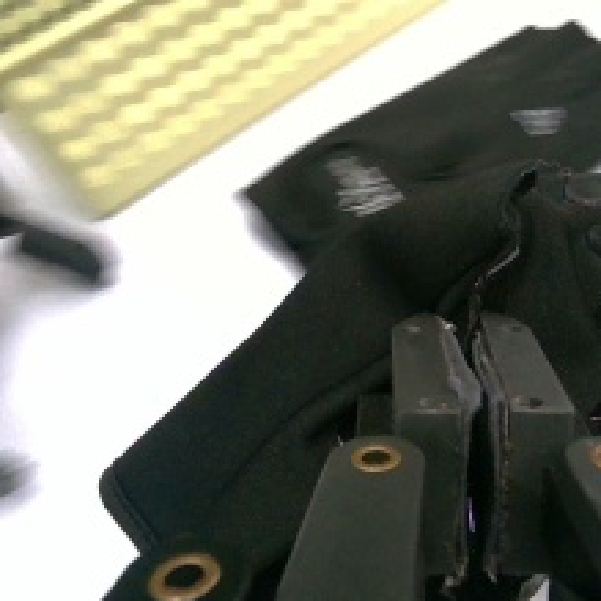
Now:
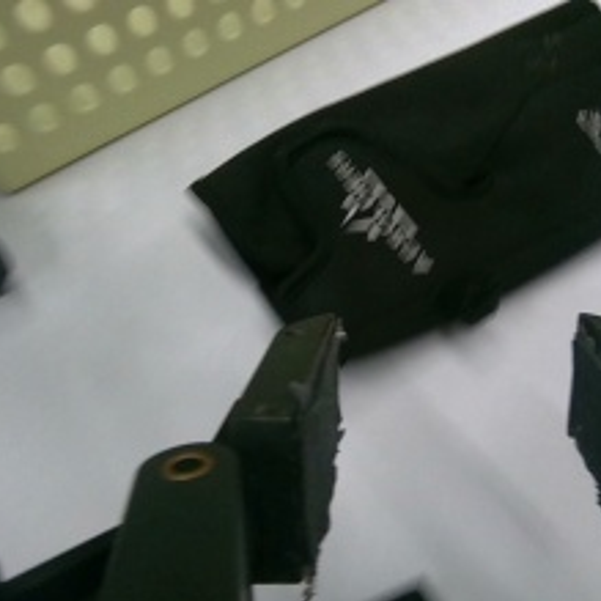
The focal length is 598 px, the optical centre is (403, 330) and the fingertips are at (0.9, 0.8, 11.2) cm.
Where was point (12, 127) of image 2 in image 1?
[104, 166]
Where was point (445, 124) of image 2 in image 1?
[423, 130]
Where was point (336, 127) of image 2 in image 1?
[341, 141]
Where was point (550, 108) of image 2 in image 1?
[500, 110]
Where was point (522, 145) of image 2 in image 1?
[478, 139]
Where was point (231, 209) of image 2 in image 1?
[271, 206]
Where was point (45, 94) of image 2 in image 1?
[128, 140]
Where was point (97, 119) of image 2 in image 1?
[165, 154]
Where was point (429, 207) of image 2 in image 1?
[410, 188]
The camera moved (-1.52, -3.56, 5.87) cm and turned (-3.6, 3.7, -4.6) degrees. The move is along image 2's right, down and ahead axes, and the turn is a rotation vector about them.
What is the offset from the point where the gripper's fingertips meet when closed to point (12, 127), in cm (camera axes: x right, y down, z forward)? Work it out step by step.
Match in image 1: (104, 166)
Lens distortion: small
Without the rotation = (104, 166) rotated by (3.6, -3.7, 4.6) degrees = (64, 92)
Parallax in x = 64 - 12 = 52 px
Pixels from centre = 64 - 403 = -339 px
Depth = (focal length * move right - pixels from centre * move ahead) / parallax = (598 * (-1.52) - (-339) * 5.87) / 52 = (-908.96 - (-1989.93)) / 52 = 1080.97 / 52 = 20.8 cm
Right of the camera ≈ -13.8 cm
Down from the camera ≈ -7.2 cm
Offset = (right, down, depth) - fingertips = (-13.8, -7.2, 20.8) - (0.9, 0.8, 11.2) = (-14.7, -8.0, 9.6) cm
Would the fingertips close on that exact spot? no
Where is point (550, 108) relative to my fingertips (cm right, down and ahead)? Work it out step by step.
Match in image 1: (500, 110)
Lens distortion: small
Without the rotation = (500, 110) rotated by (3.6, -3.7, 4.6) degrees = (482, 76)
Parallax in x = 482 - 550 = -68 px
Pixels from centre = 482 - 403 = 79 px
Depth = (focal length * move right - pixels from centre * move ahead) / parallax = (598 * (-1.52) - 79 * 5.87) / (-68) = (-908.96 - 463.73) / (-68) = -1372.69 / (-68) = 20.2 cm
Right of the camera = (x - centre x) * depth / focal length = (550 - 403) * 20.2 / 598 = 5.0 cm
Down from the camera = (y - centre y) * depth / focal length = (108 - 330) * 20.2 / 598 = -7.5 cm
Offset = (right, down, depth) - fingertips = (5.0, -7.5, 20.2) - (0.9, 0.8, 11.2) = (4.1, -8.3, 9.0) cm
Would the fingertips close on that exact spot? no
